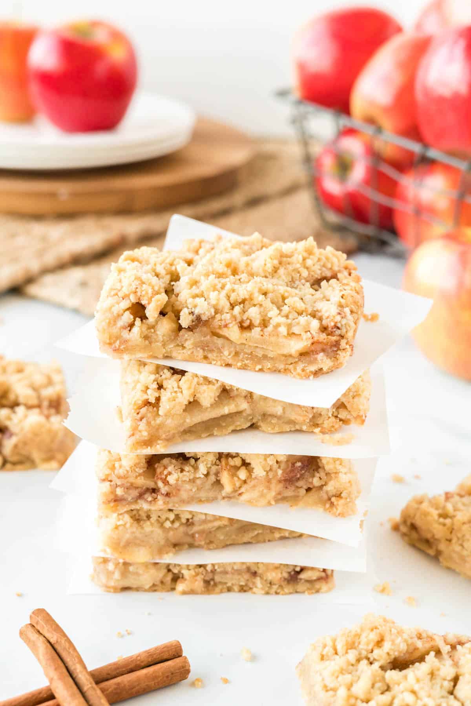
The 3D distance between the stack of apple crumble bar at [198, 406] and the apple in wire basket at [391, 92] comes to 27 centimeters.
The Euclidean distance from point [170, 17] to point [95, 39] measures 19 centimeters.
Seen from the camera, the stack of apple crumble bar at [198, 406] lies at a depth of 41 centimeters.
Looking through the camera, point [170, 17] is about 91 centimeters away.
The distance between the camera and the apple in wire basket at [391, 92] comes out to 63 centimeters.
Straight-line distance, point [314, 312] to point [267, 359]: 2 centimeters.
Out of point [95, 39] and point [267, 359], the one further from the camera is point [95, 39].
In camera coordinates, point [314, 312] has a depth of 42 centimeters.
